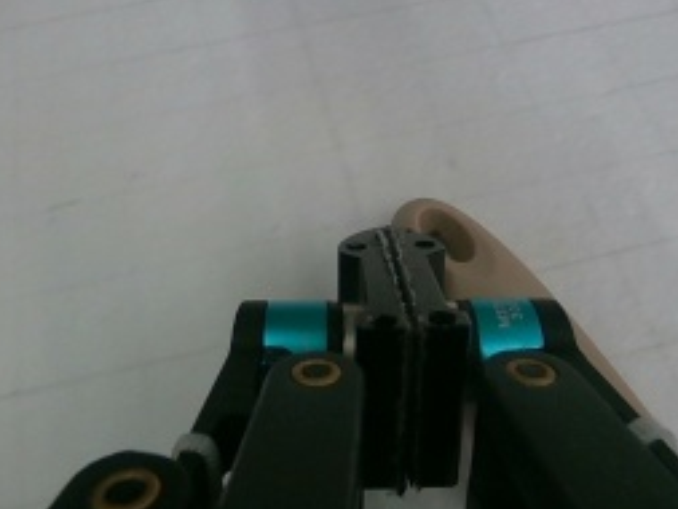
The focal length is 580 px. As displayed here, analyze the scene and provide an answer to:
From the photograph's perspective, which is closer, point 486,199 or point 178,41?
point 486,199

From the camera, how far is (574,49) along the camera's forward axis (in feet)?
0.470

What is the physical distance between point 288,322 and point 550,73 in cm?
10.0

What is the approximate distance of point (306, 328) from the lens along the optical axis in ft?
0.250

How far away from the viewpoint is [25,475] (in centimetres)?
10.1

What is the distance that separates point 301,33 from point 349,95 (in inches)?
0.93

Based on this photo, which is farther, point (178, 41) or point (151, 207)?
point (178, 41)

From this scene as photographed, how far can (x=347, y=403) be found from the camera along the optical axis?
6.1 centimetres

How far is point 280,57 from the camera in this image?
0.143 meters

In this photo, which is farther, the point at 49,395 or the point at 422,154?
the point at 422,154

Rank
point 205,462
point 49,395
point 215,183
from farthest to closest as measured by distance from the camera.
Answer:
1. point 215,183
2. point 49,395
3. point 205,462

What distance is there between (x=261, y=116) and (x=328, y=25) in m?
0.033

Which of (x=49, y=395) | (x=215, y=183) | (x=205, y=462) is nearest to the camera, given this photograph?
(x=205, y=462)

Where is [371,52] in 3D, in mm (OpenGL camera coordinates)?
(8, 50, -144)

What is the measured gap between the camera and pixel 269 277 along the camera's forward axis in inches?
4.61

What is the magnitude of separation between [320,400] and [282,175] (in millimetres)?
75

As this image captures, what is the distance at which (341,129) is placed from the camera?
133mm

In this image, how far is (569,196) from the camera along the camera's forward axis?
0.408 feet

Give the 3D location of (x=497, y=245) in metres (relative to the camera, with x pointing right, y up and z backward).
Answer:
(0.028, 0.002, -0.102)

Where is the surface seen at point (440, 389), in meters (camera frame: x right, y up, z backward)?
(0.013, -0.017, -0.073)

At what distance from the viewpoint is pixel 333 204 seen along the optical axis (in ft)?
0.408

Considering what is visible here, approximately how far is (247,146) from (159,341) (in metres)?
0.048

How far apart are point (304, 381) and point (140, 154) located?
3.41 inches
